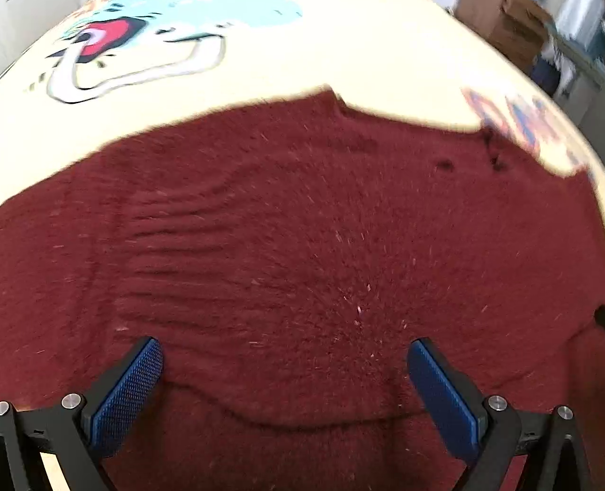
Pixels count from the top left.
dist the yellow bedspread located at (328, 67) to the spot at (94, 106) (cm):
25
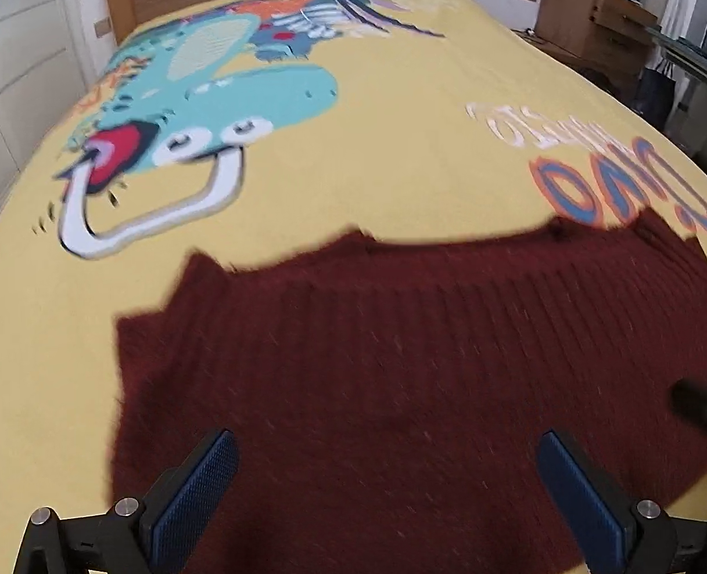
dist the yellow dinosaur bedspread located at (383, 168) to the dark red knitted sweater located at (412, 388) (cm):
23
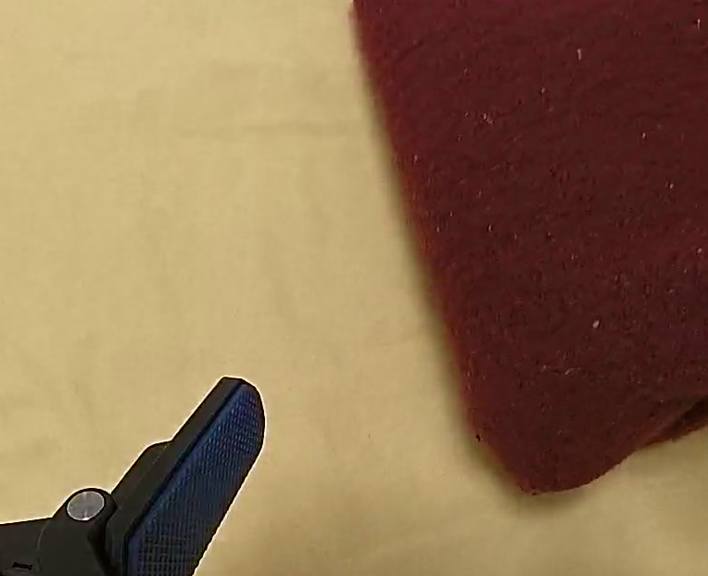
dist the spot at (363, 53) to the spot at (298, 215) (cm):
9
